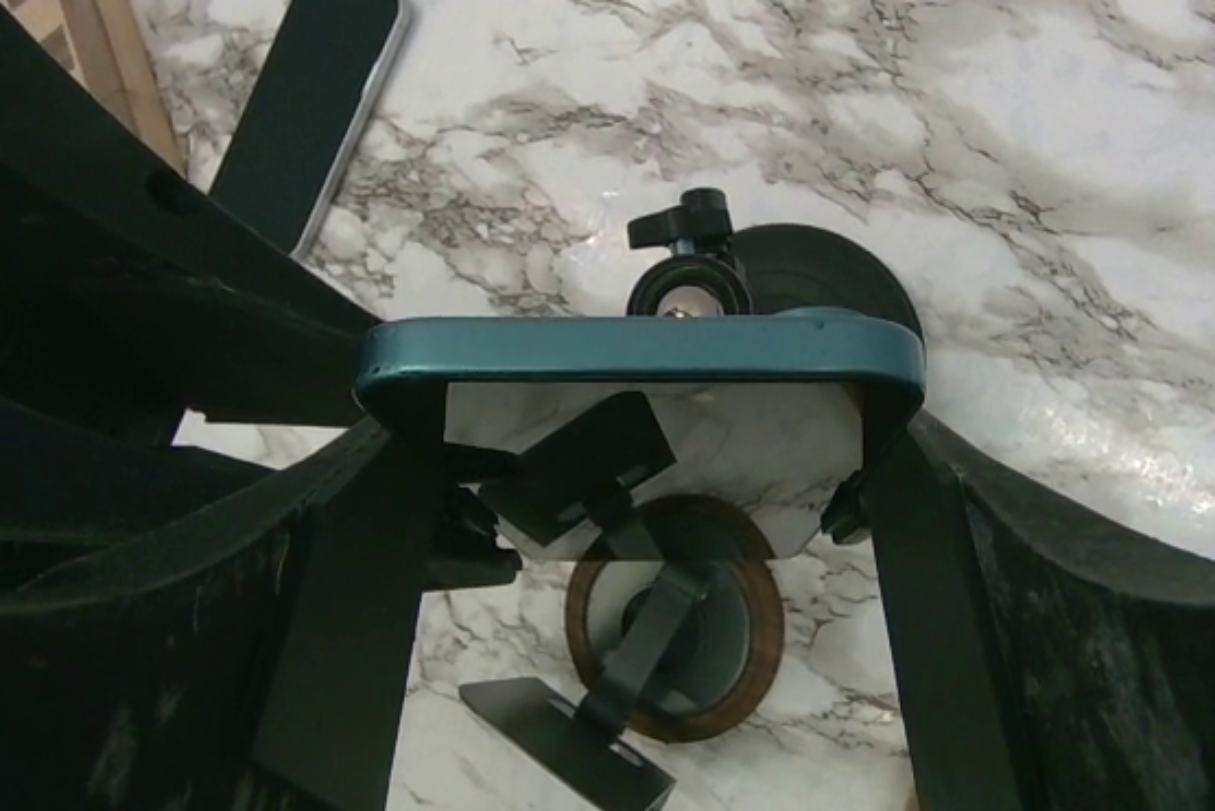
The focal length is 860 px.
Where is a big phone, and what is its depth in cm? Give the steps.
Pixel: (752, 412)
Edges: (414, 440), (899, 431)
Size in the image = sqrt((899 - 414)^2 + (440 - 431)^2) = 485 px
True size: about 6.9 cm
Depth = focal length * true size / size in the image = 860 * 6.9 / 485 = 12.2 cm
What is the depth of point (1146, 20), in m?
0.329
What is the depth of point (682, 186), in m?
0.377
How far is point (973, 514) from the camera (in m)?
0.090
